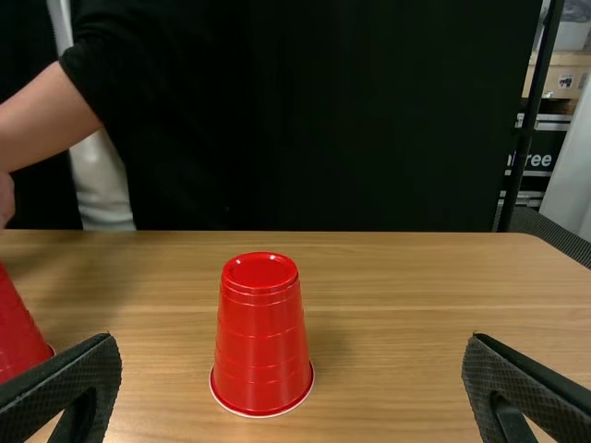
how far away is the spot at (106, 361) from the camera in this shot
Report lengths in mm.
Around 90 millimetres.
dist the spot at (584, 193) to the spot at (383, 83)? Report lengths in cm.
Around 191 centimetres.
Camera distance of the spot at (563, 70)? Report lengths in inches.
Around 80 inches.
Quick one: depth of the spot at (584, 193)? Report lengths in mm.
Around 2027 millimetres.
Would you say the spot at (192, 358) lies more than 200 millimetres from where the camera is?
Yes.
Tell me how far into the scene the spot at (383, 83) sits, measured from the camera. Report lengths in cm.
Around 82 centimetres.
